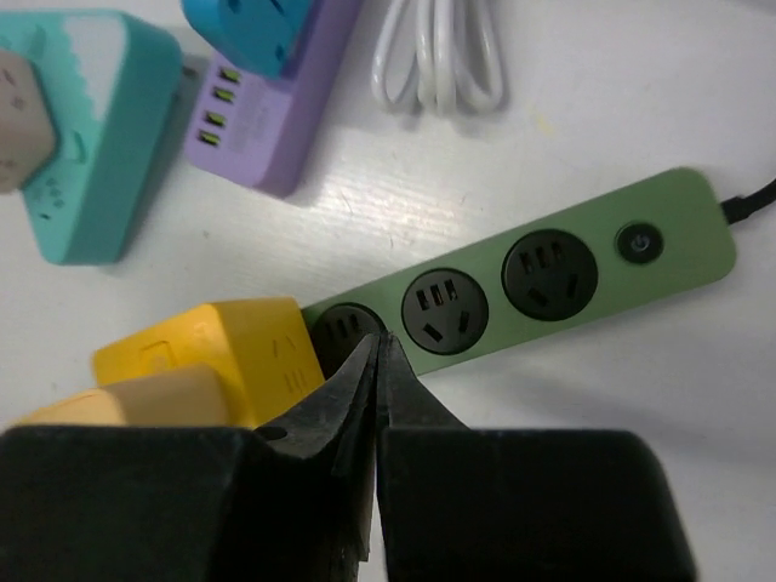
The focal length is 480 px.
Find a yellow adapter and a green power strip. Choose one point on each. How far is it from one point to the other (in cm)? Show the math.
Yellow adapter: pixel (255, 342), depth ~ 17.0 cm
Green power strip: pixel (650, 241), depth ~ 17.8 cm
Offset in the image plane ~ 15.1 cm
Depth offset = 17.8 - 17.0 = 0.8 cm
Straight-line distance = sqrt(offset in the image plane**2 + depth offset**2) = sqrt(15.1**2 + 0.8**2) = 15.1 cm
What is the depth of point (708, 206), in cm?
17.4
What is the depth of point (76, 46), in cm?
22.9
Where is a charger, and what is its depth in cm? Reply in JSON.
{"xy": [106, 67], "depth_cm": 22.2}
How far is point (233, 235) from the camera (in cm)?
25.8
